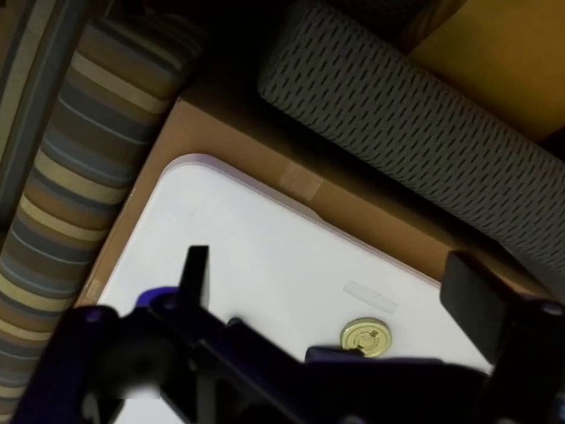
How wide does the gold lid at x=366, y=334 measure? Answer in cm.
around 6.8 cm
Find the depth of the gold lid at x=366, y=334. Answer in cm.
around 57.5 cm
